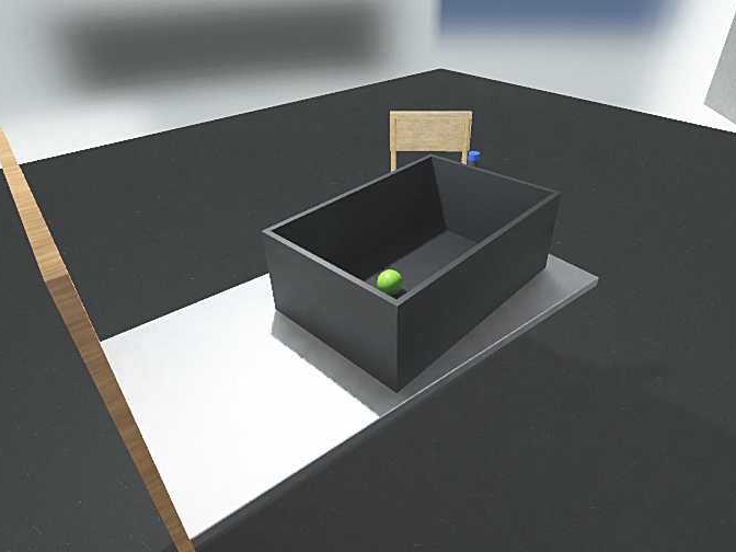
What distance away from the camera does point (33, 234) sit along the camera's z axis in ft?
1.712

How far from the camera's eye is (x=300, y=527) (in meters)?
1.629

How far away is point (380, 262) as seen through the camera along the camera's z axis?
4.472 ft

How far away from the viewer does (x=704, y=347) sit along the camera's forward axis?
2266 mm

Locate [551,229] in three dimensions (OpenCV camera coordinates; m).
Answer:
(0.462, -0.118, 1.244)

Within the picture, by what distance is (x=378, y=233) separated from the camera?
1374 millimetres

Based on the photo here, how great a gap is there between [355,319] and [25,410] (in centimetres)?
187.4

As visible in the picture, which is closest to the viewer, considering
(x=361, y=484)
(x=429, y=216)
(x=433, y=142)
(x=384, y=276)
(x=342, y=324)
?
(x=342, y=324)

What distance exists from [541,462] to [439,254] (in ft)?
3.131

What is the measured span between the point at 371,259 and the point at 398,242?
0.116 meters

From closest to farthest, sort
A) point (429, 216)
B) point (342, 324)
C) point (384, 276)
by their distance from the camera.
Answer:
point (342, 324) < point (384, 276) < point (429, 216)

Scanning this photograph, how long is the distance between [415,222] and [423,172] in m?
0.155

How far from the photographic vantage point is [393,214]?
1391 millimetres

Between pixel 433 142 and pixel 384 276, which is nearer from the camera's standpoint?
pixel 384 276

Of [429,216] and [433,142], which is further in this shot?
[433,142]

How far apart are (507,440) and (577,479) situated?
264mm

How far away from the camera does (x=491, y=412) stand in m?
1.997

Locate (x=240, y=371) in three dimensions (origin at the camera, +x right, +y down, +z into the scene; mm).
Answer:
(-270, 202, 1037)

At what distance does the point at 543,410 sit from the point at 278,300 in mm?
1330

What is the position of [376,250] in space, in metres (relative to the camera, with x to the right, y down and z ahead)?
(0.024, -0.074, 1.396)

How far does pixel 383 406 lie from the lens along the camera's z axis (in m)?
0.949

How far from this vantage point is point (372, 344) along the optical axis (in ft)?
3.151
